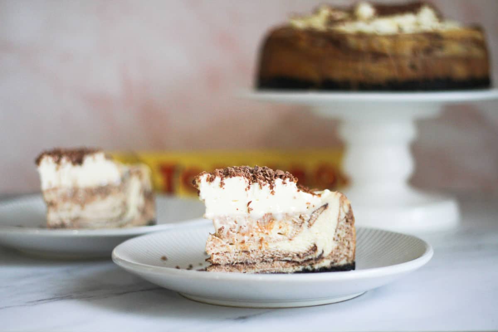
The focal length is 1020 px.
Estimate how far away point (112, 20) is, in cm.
121.6
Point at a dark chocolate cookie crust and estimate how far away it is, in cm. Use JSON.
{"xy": [368, 86], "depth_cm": 91.2}
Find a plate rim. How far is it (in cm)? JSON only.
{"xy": [278, 277], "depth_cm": 61.5}
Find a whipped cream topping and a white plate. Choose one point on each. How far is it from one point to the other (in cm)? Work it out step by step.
Whipped cream topping: at (254, 197), depth ≈ 70.0 cm
White plate: at (267, 289), depth ≈ 62.2 cm
Difference in the image plane ≈ 5.4 cm
Depth difference = 70.0 - 62.2 = 7.8 cm
Straight-line distance = √(difference in the image plane² + depth difference²) = √(5.4² + 7.8²) = 9.5 cm
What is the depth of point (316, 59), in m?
0.92
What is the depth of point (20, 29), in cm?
119.6
